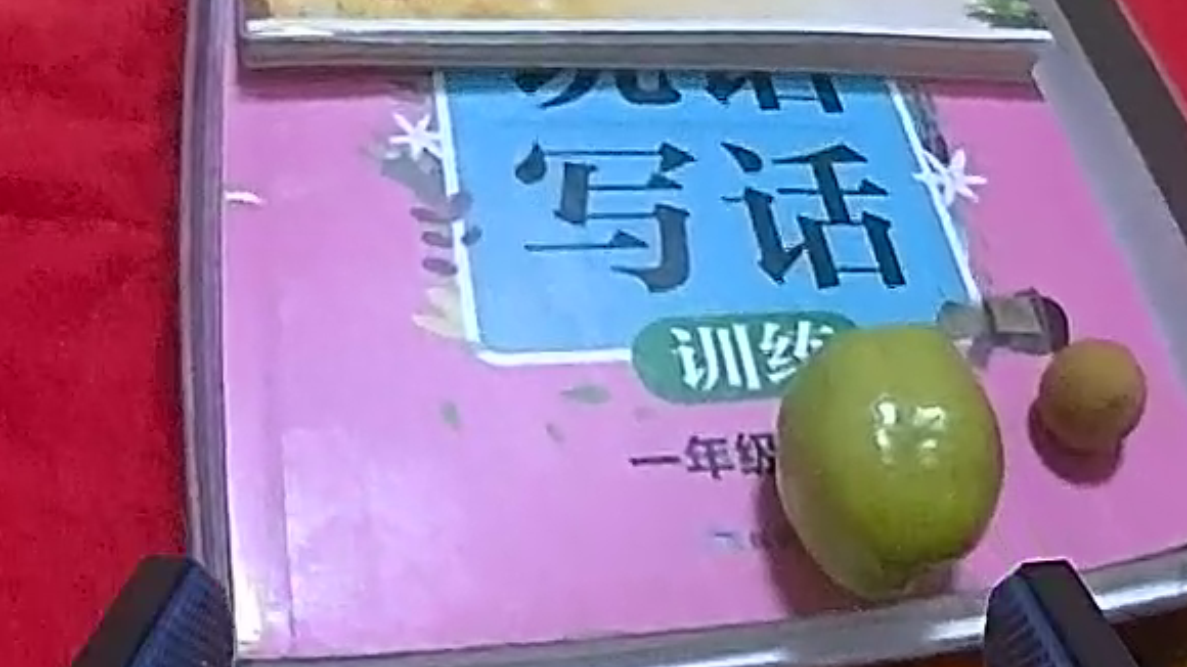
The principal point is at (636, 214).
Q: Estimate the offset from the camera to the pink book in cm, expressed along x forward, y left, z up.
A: [22.6, 3.6, -3.2]
